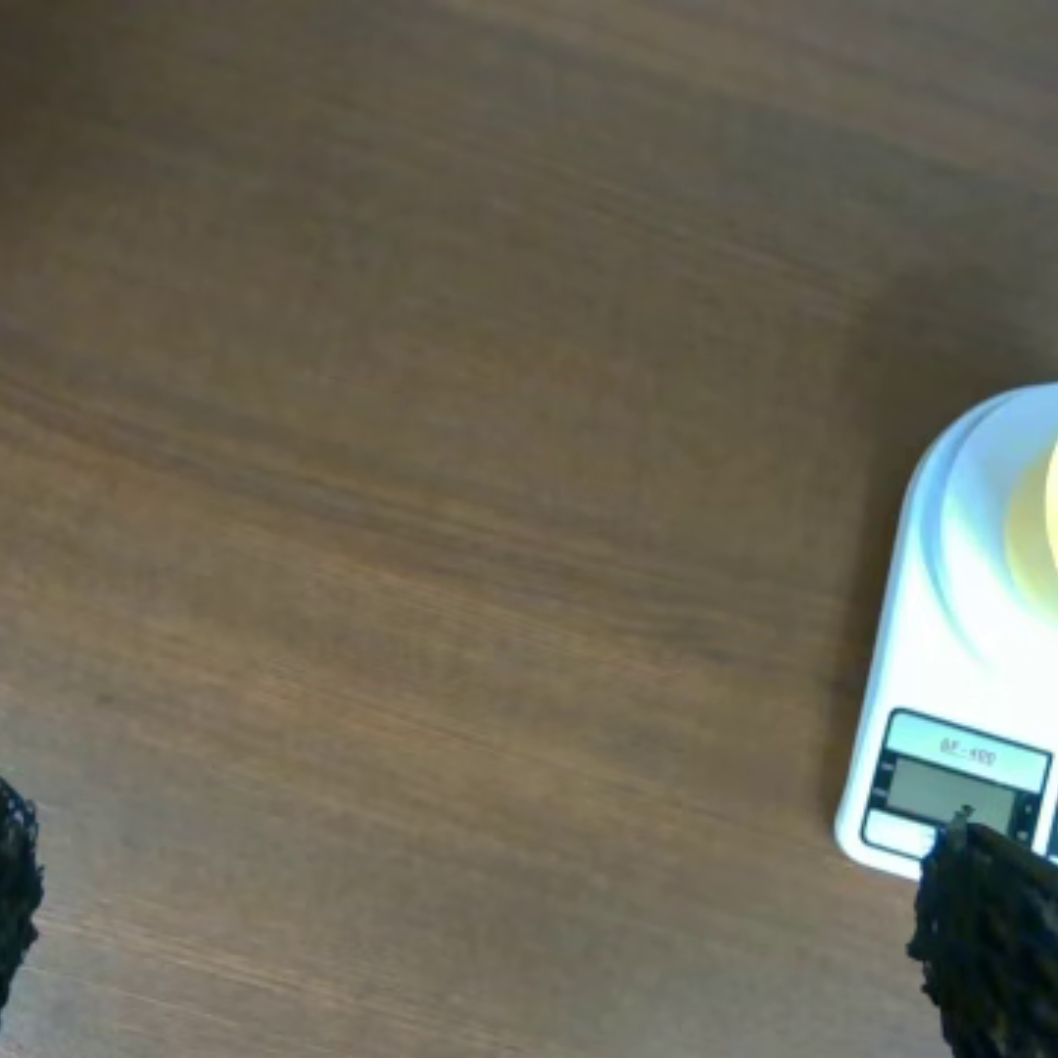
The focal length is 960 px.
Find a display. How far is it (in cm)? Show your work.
Pixel: (936, 792)
Opposite edges: (891, 780), (1009, 817)
Size in the image = sqrt((1009 - 891)**2 + (817 - 780)**2) = 124 px
True size ~ 5.0 cm
Distance from the camera = focal length * true size / size in the image = 960 * 5.0 / 124 = 38.7 cm
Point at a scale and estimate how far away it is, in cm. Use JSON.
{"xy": [1027, 730], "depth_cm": 37.8}
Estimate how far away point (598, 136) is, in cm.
45.7
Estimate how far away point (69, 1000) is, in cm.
35.0
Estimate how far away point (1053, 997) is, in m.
0.079
